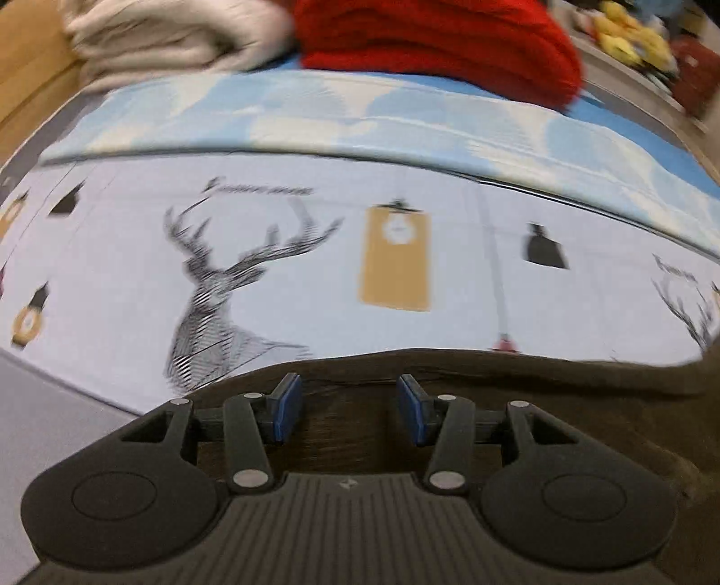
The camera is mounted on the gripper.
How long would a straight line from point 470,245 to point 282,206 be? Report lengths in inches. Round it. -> About 7in apart.
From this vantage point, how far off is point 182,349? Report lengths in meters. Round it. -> About 0.23m.
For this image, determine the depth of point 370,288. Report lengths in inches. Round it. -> That's 11in.
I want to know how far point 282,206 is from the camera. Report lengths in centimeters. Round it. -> Approximately 31cm.
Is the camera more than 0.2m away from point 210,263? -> yes
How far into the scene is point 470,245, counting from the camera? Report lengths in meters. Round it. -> That's 0.30m.
